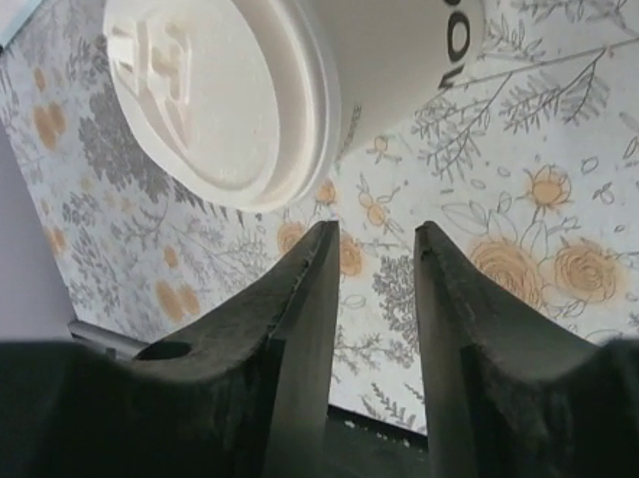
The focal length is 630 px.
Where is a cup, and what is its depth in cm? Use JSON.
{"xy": [285, 42], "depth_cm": 16.2}
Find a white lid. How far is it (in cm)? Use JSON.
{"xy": [187, 61], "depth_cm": 18.6}
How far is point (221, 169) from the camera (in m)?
0.193
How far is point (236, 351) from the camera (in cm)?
7.7
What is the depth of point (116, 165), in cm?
52.7
